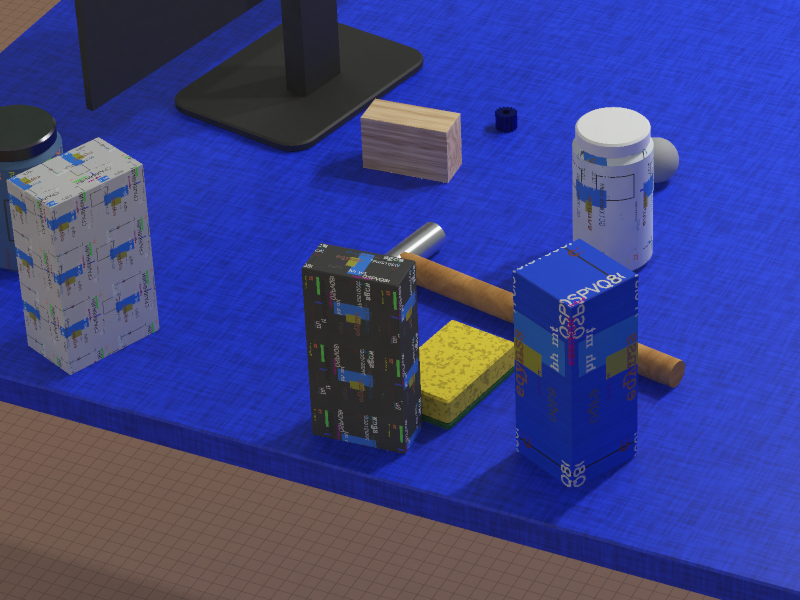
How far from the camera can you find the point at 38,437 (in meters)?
3.844

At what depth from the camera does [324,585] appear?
358.4 centimetres

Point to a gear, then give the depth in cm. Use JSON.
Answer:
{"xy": [506, 119], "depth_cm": 296.3}

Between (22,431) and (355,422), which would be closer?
(355,422)

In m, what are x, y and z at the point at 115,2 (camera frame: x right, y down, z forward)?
(-0.258, -0.270, 2.773)

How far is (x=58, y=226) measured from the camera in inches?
101.63

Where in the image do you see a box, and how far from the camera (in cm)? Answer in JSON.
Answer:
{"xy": [363, 347], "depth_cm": 250.6}

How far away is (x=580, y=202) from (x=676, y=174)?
0.198m

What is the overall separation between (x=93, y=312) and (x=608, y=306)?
48.5 centimetres

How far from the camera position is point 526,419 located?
2.519m

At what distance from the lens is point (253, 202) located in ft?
9.463

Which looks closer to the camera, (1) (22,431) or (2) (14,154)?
(2) (14,154)

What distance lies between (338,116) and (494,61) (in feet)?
0.633

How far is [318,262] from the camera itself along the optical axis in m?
2.489

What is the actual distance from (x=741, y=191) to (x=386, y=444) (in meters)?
0.507

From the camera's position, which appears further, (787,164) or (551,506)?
(787,164)

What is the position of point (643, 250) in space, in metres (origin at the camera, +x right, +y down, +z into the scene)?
(0.219, -0.045, 2.753)

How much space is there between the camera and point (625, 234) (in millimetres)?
2731

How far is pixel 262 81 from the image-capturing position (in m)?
3.050
